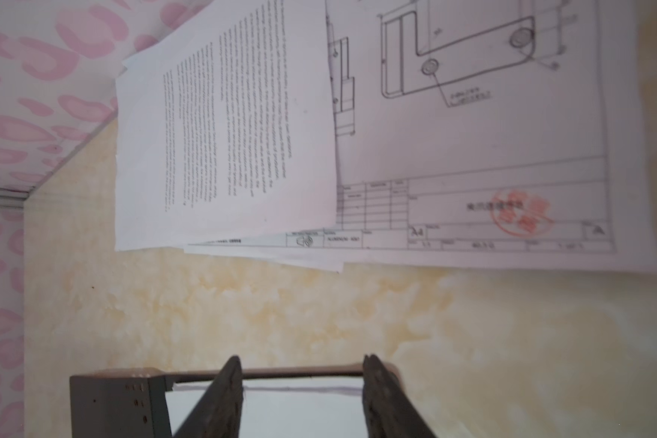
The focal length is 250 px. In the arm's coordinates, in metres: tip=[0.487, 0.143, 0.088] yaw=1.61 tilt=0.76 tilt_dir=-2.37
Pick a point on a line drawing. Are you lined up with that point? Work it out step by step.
Line drawing: pixel (341, 80)
Where the gripper would land if lowered straight down: (363, 319)
Gap right in the image ~ -0.011 m
Gap up in the image ~ 0.147 m
Image right, in the arm's axes = (cos(yaw), sin(yaw)) = (cos(1.61), sin(1.61)) = (-0.039, 0.999)
Image up, in the arm's axes = (-sin(yaw), cos(yaw)) = (-0.999, -0.039)
Move = gap right * image right + gap up * image up = -0.011 * (-0.039, 0.999) + 0.147 * (-0.999, -0.039) = (-0.146, -0.017) m
Goal = tip + move = (0.487, 0.143) + (-0.146, -0.017) = (0.341, 0.126) m
Length of the move = sqrt((-0.146)**2 + (-0.017)**2) = 0.147 m
Lined up (within 0.02 m)? 0.147 >= 0.02, so no
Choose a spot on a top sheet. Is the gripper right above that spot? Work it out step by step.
Top sheet: pixel (226, 135)
Where the gripper would land if lowered straight down: (363, 319)
Gap right in the image ~ -0.122 m
Gap up in the image ~ 0.136 m
Image right, in the arm's axes = (cos(yaw), sin(yaw)) = (cos(1.61), sin(1.61)) = (-0.039, 0.999)
Image up, in the arm's axes = (-sin(yaw), cos(yaw)) = (-0.999, -0.039)
Move = gap right * image right + gap up * image up = -0.122 * (-0.039, 0.999) + 0.136 * (-0.999, -0.039) = (-0.131, -0.127) m
Goal = tip + move = (0.487, 0.143) + (-0.131, -0.127) = (0.356, 0.016) m
Length of the move = sqrt((-0.131)**2 + (-0.127)**2) = 0.182 m
Lined up (within 0.02 m)? 0.182 >= 0.02, so no
